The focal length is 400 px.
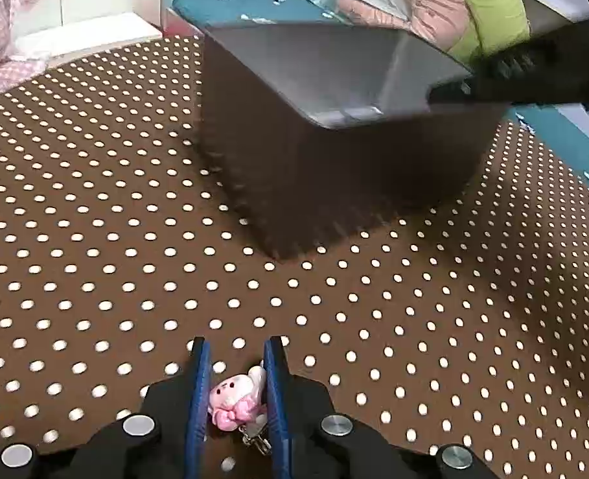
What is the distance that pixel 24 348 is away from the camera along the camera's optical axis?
11.5 cm

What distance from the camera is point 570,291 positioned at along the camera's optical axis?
0.200 m

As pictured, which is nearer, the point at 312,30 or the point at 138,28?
the point at 312,30

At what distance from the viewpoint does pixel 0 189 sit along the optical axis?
163 mm

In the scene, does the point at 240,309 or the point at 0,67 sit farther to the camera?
the point at 0,67

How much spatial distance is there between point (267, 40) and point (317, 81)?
0.049 m

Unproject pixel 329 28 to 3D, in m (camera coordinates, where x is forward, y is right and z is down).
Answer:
(0.206, 0.024, -0.121)

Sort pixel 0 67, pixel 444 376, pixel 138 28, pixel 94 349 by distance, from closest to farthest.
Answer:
pixel 94 349
pixel 444 376
pixel 0 67
pixel 138 28

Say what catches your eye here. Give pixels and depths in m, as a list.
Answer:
- brown polka-dot round table [41,246]: 0.146 m
- small pink charm [234,395]: 0.116 m
- grey metal box [339,142]: 0.135 m

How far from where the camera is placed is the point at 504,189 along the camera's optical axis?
251mm

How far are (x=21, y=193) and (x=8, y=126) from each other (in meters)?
0.072

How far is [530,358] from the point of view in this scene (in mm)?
162

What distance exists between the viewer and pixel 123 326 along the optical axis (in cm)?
13.3

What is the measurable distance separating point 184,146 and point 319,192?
0.094m

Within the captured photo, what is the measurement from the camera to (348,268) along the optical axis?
17.4 centimetres

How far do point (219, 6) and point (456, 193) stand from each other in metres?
1.289

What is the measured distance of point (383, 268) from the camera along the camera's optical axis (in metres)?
0.179

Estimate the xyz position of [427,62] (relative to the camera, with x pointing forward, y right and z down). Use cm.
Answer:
(22.2, 8.6, -10.9)
